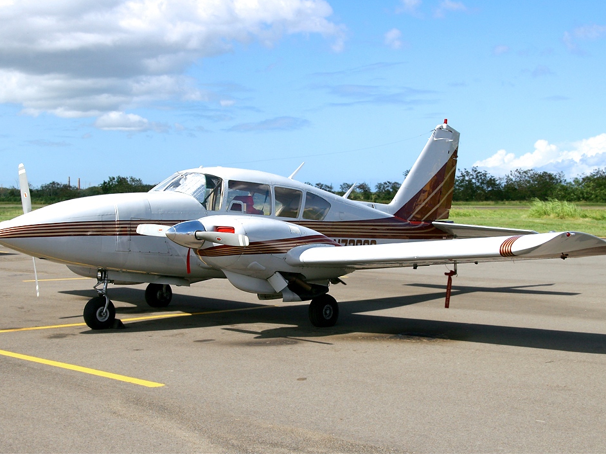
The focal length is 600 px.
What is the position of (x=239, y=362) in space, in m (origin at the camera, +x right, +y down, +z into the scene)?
(-0.75, 1.60, 7.09)

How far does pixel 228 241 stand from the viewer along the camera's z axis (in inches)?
338

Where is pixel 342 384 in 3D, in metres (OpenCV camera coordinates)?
(0.41, 1.62, 6.18)

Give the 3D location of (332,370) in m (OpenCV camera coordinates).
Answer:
(0.33, 1.62, 6.79)

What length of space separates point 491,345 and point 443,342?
0.64 meters

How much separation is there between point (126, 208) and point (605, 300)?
9.66 metres

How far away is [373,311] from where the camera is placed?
11.3 m

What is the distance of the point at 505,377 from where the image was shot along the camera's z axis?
6498 mm

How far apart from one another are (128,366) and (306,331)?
3199mm

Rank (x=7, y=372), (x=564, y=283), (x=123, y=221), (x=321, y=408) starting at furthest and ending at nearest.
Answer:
(x=564, y=283)
(x=123, y=221)
(x=7, y=372)
(x=321, y=408)

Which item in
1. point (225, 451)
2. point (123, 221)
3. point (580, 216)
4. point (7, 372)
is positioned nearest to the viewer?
point (225, 451)

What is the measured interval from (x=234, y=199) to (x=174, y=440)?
574 cm

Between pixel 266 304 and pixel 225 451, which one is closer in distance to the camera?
pixel 225 451

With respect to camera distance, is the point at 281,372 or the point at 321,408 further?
the point at 281,372

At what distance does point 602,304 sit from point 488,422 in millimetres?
8258

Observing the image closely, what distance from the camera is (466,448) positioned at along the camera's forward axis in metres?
4.37

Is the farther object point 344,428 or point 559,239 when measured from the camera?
point 559,239

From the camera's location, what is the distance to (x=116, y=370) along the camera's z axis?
6579 mm

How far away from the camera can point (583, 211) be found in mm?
52091

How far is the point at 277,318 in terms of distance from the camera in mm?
10417

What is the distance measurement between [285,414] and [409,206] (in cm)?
874

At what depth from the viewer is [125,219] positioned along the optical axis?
896 centimetres

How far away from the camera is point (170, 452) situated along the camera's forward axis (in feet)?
13.9
